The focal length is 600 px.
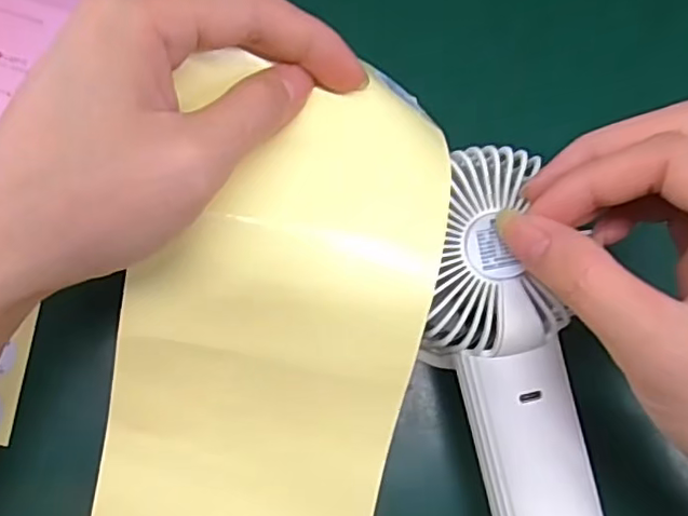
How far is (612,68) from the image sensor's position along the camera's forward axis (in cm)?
29.8

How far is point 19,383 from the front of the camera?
23.7 cm

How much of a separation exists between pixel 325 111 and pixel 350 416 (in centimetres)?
11.3

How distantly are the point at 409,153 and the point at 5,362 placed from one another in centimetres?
18.4

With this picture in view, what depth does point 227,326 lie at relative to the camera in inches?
8.43

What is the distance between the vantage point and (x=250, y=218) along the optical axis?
0.212 meters

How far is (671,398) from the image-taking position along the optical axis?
18.8 cm

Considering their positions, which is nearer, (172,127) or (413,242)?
(172,127)

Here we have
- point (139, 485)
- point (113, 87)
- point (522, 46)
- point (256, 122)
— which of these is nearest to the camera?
point (113, 87)

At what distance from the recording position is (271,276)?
21.6 centimetres

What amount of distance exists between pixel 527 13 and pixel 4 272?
24.8 centimetres

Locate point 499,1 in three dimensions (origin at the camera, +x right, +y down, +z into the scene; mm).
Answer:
(66, -111, 300)

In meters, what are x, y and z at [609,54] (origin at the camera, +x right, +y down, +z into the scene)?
(0.113, -0.086, 0.299)

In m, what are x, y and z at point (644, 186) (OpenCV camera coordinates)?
(0.090, -0.020, 0.205)

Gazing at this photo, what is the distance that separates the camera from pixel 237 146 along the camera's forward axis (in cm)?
18.7

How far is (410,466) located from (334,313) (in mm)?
86

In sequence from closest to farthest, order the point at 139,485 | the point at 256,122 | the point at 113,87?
1. the point at 113,87
2. the point at 256,122
3. the point at 139,485

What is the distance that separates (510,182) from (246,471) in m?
0.146

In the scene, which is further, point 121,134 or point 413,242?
point 413,242

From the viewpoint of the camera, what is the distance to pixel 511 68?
295mm

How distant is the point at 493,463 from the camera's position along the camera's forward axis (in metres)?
0.233

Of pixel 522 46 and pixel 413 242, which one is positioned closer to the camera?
pixel 413 242

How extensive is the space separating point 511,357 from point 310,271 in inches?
3.21
